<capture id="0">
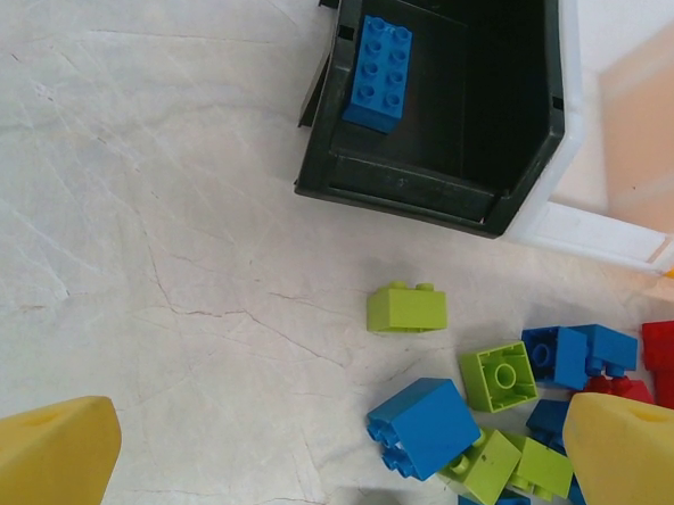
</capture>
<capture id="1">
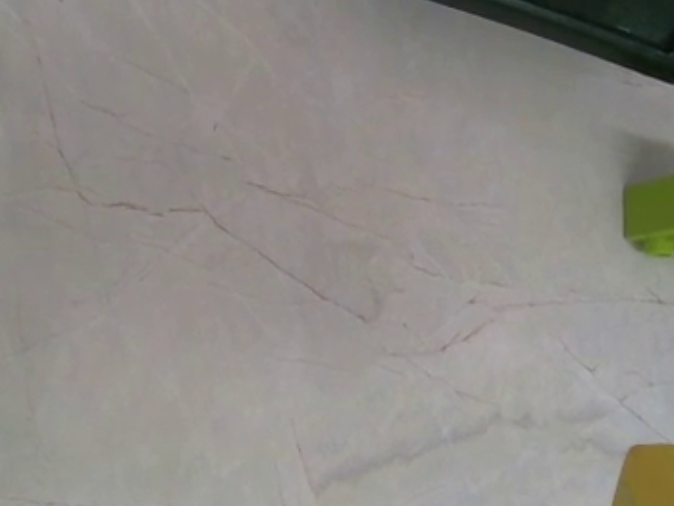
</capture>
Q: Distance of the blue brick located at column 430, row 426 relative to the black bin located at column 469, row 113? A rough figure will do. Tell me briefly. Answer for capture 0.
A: Close to 197 millimetres.
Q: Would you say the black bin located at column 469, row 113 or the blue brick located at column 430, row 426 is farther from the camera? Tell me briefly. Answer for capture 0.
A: The black bin is further away.
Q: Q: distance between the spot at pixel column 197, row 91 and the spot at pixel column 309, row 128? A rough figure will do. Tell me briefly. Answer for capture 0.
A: roughly 67 millimetres
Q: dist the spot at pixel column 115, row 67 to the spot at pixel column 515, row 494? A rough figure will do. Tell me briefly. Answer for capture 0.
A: Approximately 312 millimetres.
